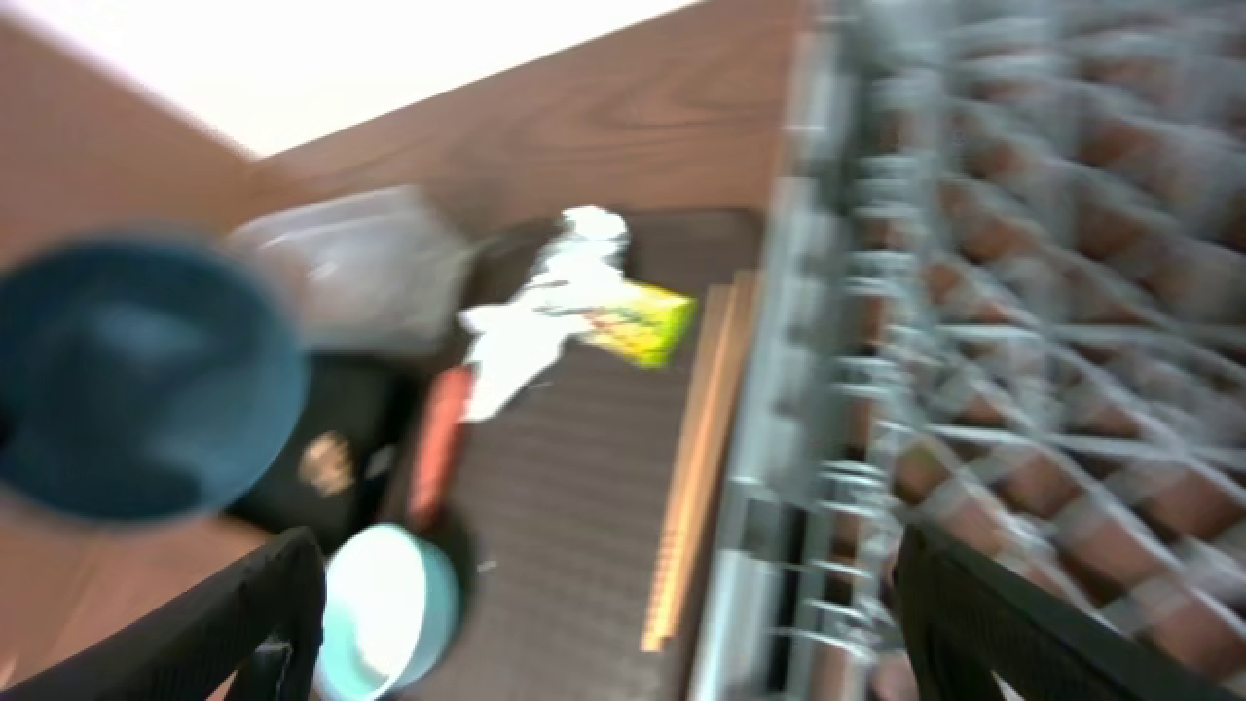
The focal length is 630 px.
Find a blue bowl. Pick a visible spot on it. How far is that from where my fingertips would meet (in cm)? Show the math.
Where the fingertips would meet: at (615, 579), depth ≈ 9.5 cm
Blue bowl: at (152, 367), depth ≈ 43.3 cm
Ahead = object depth - fingertip depth = 43.3 - 9.5 = 33.8 cm
Right of the fingertips ≈ -32.1 cm
Down from the fingertips ≈ -2.1 cm
Total distance = √(ahead² + right² + down²) = √(33.8² + (-32.1)² + (-2.1)²) = 46.7 cm
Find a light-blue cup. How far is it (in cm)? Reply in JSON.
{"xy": [392, 600], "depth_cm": 50.4}
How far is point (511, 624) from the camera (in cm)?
44.1
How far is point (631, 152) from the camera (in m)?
0.548
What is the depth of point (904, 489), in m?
0.334
